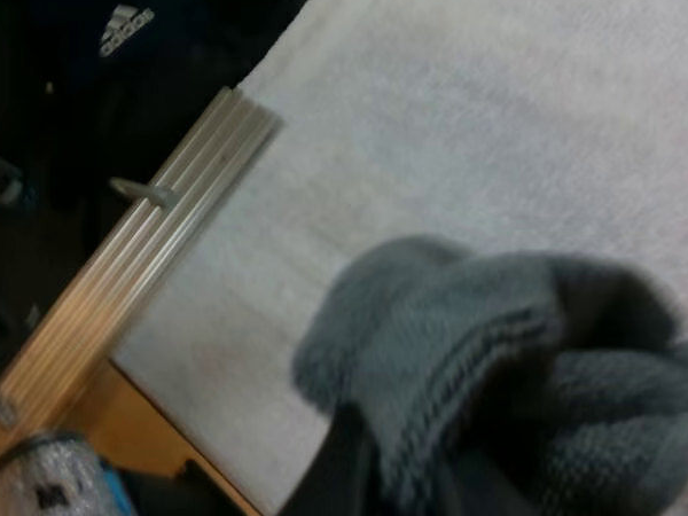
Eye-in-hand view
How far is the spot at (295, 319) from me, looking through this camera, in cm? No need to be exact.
54 centimeters.
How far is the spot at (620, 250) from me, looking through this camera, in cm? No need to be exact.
45 centimeters.
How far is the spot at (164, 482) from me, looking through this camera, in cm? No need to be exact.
48 centimeters.
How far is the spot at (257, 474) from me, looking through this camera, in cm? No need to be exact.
50 centimeters.
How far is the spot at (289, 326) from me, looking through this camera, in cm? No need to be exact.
54 centimeters.
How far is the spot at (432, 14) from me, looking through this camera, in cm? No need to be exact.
61 centimeters.
